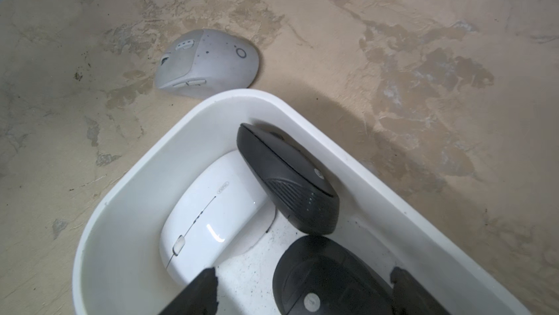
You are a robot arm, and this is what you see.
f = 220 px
<question>Work out where to send the fingers, relative to themselves, to reach the black mouse at pixel column 333, row 300.
1) right: 1.8cm, down: 5.0cm, forward: 2.6cm
2) right: 1.8cm, up: 5.0cm, forward: 2.6cm</question>
<answer>1)</answer>
